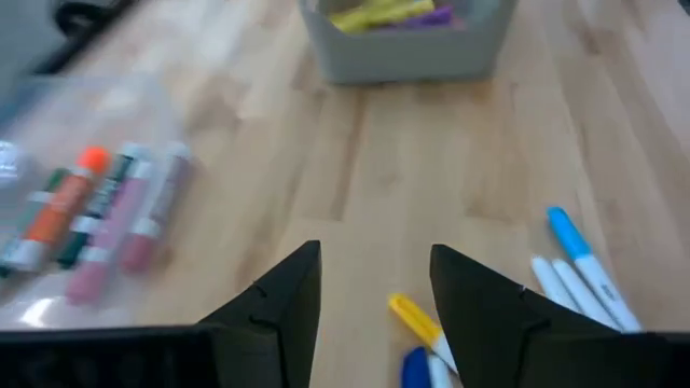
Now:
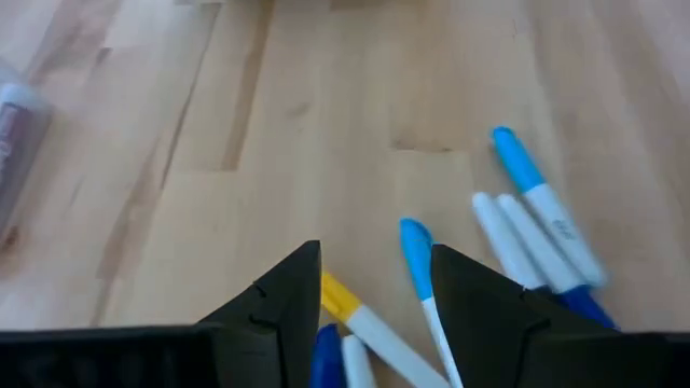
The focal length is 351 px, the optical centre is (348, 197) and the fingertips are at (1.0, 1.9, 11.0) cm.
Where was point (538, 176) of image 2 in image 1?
[586, 247]
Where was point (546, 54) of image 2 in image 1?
[591, 151]
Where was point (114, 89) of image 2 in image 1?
[245, 152]
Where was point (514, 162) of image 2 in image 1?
[565, 234]
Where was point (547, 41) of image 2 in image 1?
[592, 141]
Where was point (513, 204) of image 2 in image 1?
[566, 268]
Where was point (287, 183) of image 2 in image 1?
[381, 235]
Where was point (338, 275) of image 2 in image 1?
[423, 309]
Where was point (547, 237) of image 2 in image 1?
[595, 298]
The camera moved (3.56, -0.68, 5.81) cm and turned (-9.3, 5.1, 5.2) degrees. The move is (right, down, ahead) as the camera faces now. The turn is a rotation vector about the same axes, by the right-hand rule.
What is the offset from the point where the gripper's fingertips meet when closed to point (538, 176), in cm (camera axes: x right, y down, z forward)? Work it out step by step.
In image 1: (586, 247)
Lens distortion: small
Without the rotation = (586, 247) rotated by (9.3, -5.1, -5.2) degrees = (543, 170)
Disparity in y = 170 - 176 = -6 px, too small to triangulate
Depth ~ 17.0 cm
Right of the camera = (x - centre x) * depth / focal length = (538 - 348) * 17.0 / 351 = 9.2 cm
Down from the camera = (y - centre y) * depth / focal length = (176 - 197) * 17.0 / 351 = -1.0 cm
Offset = (right, down, depth) - fingertips = (9.2, -1.0, 17.0) - (1.0, 1.9, 11.0) = (8.2, -2.9, 6.0) cm
Would closing now pinch that exact spot? no
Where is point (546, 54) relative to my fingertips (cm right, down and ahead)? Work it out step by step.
In image 1: (591, 151)
Lens distortion: small
Without the rotation = (591, 151) rotated by (9.3, -5.1, -5.2) degrees = (548, 75)
Disparity in y = 75 - 54 = 21 px
Pixels from centre = 75 - 197 = -122 px
Depth = (focal length * move down - pixels from centre * move ahead) / disparity = (351 * (-0.68) - (-122) * 5.81) / 21 = (-238.68 - (-708.82)) / 21 = 470.14 / 21 = 22.4 cm
Right of the camera ~ 12.8 cm
Down from the camera ~ -9.3 cm
Offset = (right, down, depth) - fingertips = (12.8, -9.3, 22.4) - (1.0, 1.9, 11.0) = (11.8, -11.2, 11.4) cm
Would closing now pinch that exact spot? no
